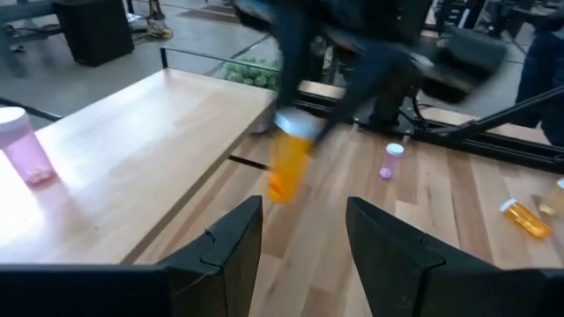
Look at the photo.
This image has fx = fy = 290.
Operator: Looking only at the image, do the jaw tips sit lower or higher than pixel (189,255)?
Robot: Higher
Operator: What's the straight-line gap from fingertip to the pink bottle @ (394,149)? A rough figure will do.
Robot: 403 millimeters
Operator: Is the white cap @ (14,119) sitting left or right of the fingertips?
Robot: Left
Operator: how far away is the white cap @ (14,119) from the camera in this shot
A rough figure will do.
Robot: 207 millimeters
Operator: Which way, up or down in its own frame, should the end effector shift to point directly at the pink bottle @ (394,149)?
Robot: Down
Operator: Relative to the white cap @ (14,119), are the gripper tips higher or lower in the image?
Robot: Lower
